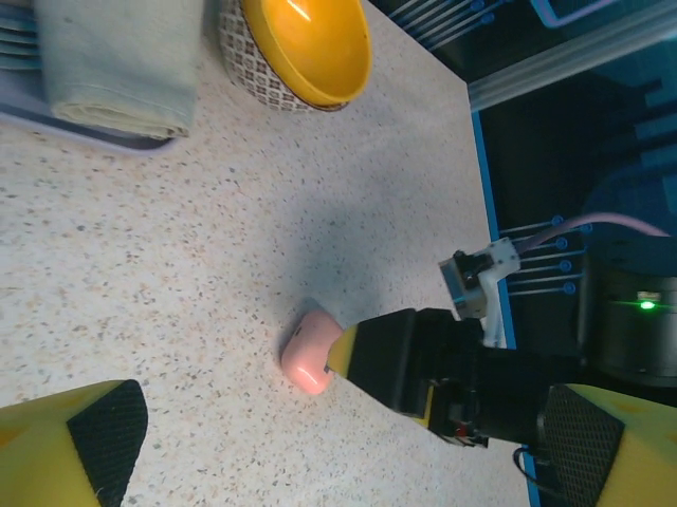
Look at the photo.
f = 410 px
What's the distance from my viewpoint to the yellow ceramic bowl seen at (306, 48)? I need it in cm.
I'd estimate 31 cm.
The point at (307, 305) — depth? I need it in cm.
I'd say 33 cm.
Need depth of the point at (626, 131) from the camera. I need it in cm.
Around 61 cm.
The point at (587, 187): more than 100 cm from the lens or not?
Nope.
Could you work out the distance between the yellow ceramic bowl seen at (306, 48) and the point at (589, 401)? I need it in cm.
I get 31 cm.
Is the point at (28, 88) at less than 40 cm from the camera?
Yep.
